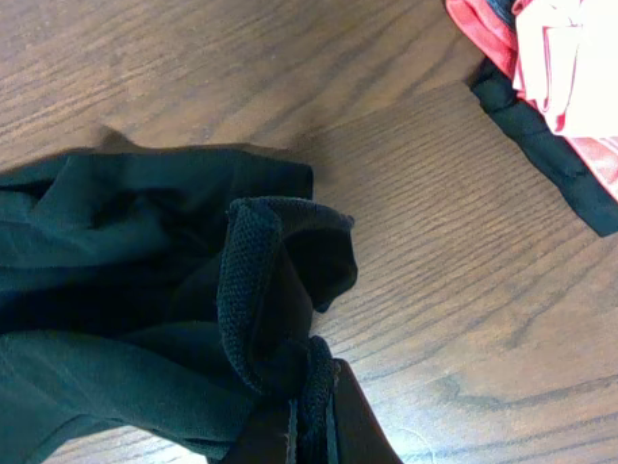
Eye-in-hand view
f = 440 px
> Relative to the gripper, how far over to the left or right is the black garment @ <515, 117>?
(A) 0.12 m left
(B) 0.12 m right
(B)
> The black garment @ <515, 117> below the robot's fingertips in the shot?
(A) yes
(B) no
(B)
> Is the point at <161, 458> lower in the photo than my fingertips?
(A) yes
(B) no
(A)
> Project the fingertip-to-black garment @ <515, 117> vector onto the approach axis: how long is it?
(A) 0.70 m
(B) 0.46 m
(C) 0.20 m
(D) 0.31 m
(C)
